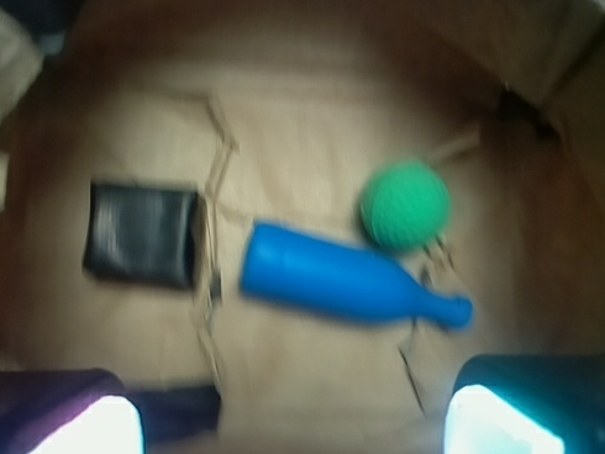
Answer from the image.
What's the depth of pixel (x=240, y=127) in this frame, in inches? 9 inches
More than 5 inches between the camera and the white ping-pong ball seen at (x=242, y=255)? There isn't a white ping-pong ball in this view.
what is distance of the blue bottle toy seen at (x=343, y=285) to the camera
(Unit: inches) 8 inches
